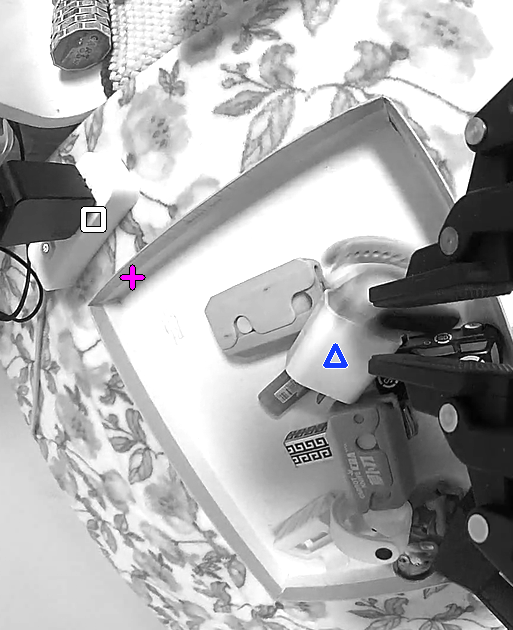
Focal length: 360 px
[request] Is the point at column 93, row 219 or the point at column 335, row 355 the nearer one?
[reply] point at column 335, row 355
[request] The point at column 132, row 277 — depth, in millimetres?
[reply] 242
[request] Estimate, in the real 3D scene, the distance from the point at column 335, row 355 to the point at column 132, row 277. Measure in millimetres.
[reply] 152
